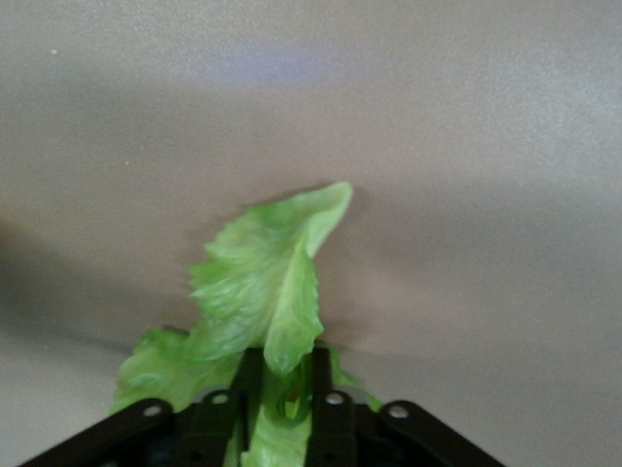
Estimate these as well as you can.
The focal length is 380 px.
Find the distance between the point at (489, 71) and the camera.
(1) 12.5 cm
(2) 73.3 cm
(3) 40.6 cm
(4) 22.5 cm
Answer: 1
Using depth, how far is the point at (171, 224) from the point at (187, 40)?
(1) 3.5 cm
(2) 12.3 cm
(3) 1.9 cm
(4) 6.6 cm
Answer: 4
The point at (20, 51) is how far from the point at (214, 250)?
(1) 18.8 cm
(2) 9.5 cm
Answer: 2
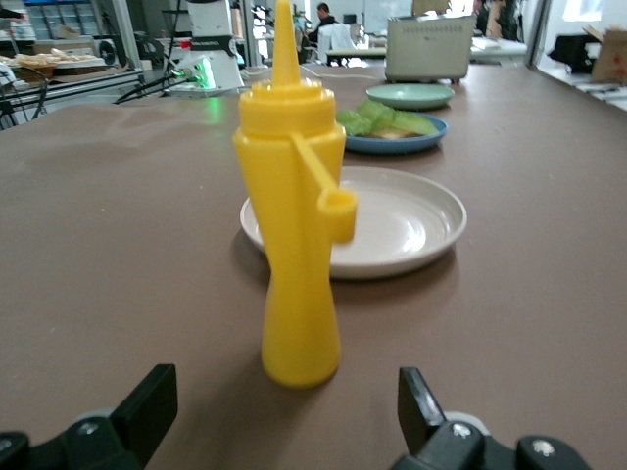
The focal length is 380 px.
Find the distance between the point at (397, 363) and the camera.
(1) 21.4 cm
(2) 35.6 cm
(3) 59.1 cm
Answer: 1
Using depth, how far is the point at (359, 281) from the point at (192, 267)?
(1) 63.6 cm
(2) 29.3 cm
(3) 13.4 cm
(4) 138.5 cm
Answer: 3
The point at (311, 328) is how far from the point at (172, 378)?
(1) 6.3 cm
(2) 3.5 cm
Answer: 1
